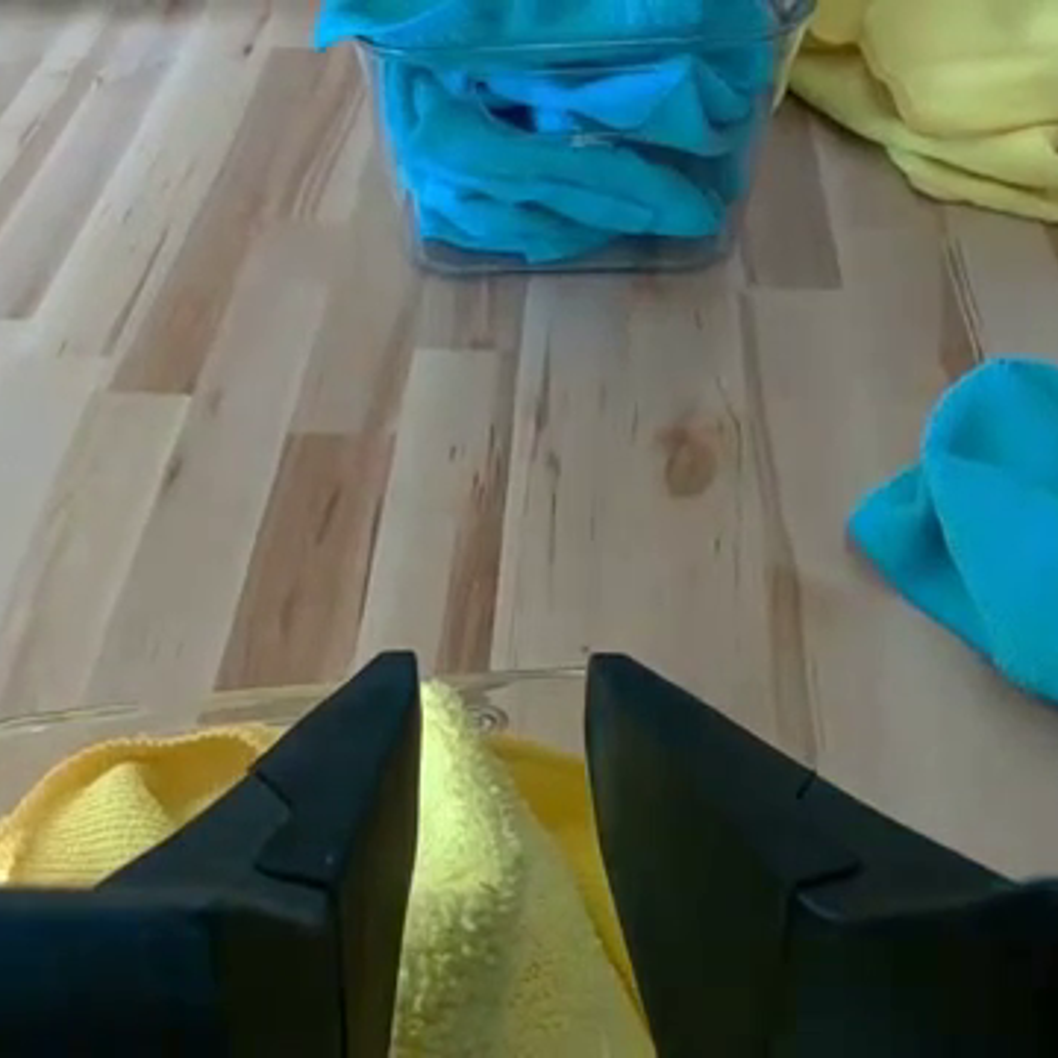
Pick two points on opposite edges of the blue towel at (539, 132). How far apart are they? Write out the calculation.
Physical size ≈ 15.0 cm
Edges: (386, 132), (756, 132)
Apparent size = 756 - 386 = 370 px
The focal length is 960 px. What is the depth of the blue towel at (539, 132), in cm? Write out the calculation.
Distance = focal length · physical size / apparent size = 960 · 15.0 / 370 = 38.9 cm
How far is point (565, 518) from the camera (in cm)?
33.9
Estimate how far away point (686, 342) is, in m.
0.39
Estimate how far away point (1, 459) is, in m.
0.38
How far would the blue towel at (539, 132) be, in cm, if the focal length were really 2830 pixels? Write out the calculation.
Distance = focal length · physical size / apparent size = 2830 · 15.0 / 370 = 114.7 cm
